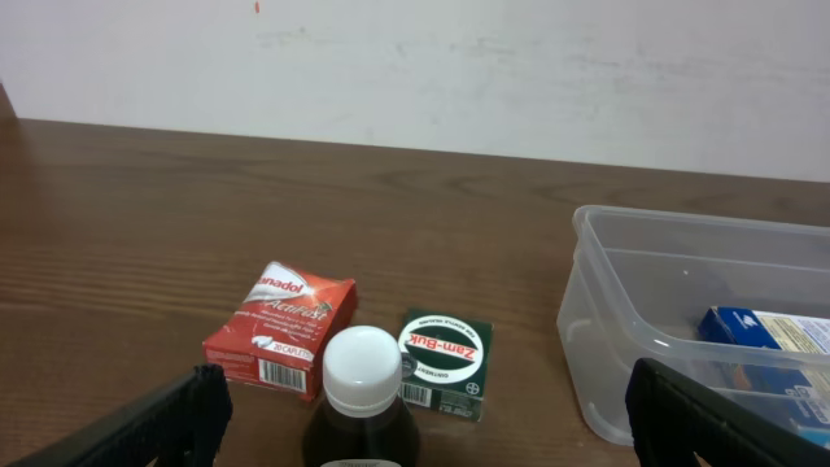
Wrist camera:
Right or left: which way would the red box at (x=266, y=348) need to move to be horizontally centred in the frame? right
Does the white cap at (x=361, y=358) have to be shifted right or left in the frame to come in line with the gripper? right
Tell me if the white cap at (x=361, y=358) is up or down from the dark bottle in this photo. up
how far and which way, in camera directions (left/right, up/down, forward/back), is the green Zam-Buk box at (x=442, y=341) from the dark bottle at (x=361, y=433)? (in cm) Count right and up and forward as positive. +3.9, +0.7, +11.5
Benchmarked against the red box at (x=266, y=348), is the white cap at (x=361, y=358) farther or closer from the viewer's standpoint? closer
